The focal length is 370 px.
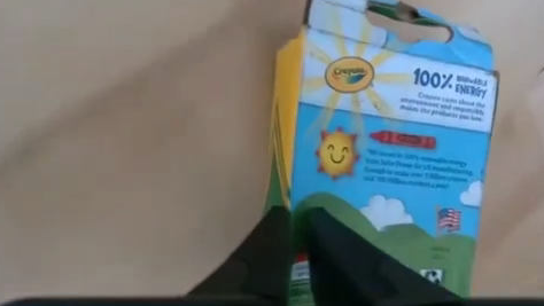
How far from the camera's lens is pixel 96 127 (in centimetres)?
11.0

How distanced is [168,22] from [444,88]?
8.6 cm

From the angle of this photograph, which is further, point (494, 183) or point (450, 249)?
point (494, 183)

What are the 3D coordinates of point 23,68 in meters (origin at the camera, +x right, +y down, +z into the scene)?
(-0.071, -0.024, 0.104)

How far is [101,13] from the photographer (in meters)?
0.109

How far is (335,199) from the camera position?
103 millimetres

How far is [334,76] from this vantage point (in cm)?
10.2

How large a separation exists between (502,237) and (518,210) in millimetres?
14

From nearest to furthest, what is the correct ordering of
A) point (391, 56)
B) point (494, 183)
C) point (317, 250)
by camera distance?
1. point (317, 250)
2. point (391, 56)
3. point (494, 183)

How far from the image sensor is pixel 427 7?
0.138 m

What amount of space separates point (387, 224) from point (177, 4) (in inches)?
3.60

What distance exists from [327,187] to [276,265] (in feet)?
0.124

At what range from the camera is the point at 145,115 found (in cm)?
11.4

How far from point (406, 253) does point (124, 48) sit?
10.4 cm

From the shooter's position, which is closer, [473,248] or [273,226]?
[273,226]

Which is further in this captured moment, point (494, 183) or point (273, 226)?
point (494, 183)

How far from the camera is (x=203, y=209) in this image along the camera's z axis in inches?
4.74

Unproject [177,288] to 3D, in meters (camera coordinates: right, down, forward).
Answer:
(-0.031, 0.044, 0.120)

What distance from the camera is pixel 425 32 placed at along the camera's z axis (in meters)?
0.113

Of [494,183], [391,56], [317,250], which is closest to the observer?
[317,250]

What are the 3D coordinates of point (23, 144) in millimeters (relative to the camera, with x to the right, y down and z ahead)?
(-72, -2, 105)

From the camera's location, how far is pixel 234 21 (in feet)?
0.392

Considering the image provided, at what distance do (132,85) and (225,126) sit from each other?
3.1 cm
